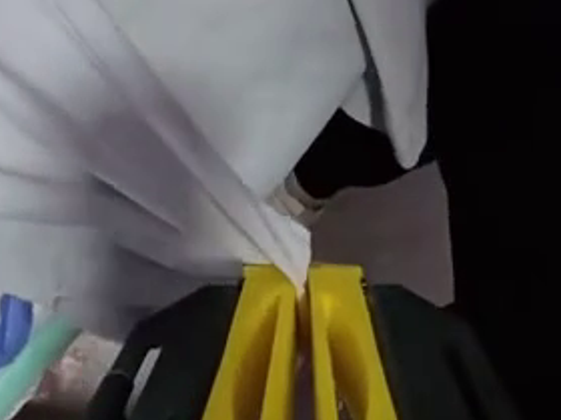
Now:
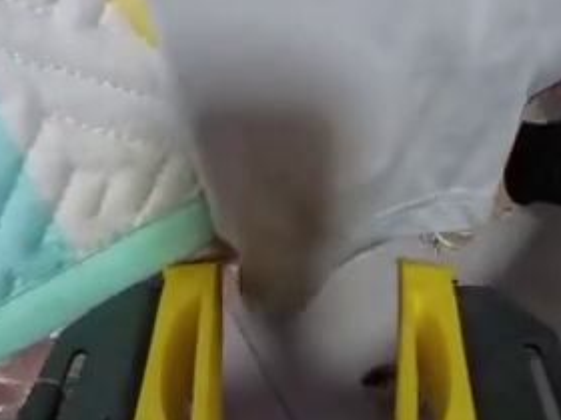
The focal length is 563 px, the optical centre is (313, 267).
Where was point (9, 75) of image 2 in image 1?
out of view
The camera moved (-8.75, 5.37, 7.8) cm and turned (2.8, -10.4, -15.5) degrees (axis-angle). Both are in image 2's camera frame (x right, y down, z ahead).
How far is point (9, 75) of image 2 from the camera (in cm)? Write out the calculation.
Match in image 1: out of view, so can't triangulate
Depth by eye ≈ 11.6 cm
